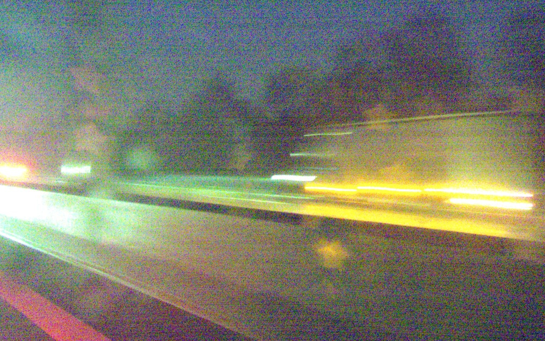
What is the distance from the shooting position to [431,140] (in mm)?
14469

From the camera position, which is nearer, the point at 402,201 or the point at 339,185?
the point at 402,201

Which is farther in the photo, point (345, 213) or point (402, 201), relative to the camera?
point (345, 213)

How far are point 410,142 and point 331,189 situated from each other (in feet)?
13.7

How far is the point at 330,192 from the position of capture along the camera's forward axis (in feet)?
57.4

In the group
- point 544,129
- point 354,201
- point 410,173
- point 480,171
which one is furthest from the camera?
point 354,201

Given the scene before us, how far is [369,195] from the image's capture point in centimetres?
1602

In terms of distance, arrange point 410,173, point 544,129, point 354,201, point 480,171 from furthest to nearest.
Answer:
point 354,201, point 410,173, point 480,171, point 544,129

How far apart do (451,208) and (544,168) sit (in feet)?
10.4

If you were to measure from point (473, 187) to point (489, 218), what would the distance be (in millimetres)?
1108

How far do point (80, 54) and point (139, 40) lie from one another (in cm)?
39

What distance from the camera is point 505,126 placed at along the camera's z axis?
12.9m

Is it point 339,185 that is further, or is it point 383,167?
point 339,185

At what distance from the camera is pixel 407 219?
15.0 m

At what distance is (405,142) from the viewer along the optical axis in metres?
15.1

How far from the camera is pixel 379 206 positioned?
15847 mm

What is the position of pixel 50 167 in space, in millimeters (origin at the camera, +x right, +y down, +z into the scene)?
(-44383, -597, 75857)

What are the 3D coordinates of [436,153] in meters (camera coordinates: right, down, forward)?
(6.08, -0.63, 14.32)

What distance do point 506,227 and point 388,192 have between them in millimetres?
4156

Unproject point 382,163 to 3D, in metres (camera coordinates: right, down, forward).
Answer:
(4.47, -0.30, 15.58)

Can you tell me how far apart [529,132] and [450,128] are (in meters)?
2.39

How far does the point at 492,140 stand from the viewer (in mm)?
13157

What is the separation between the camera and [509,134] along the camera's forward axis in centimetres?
1285
